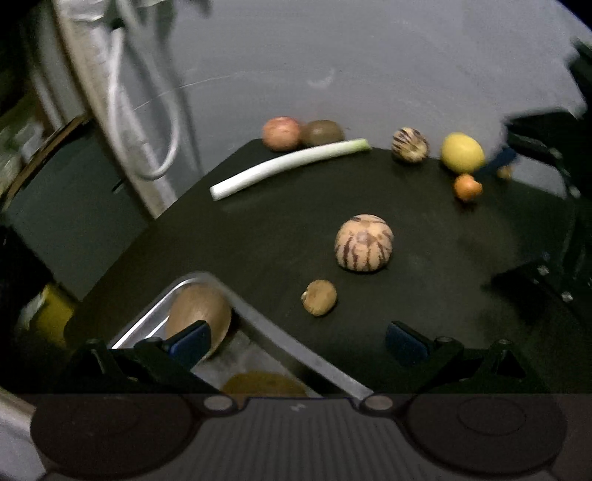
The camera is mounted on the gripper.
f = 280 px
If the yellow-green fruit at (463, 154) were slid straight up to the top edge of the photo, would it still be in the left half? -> No.
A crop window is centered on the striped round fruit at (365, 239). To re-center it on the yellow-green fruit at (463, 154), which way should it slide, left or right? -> Right.
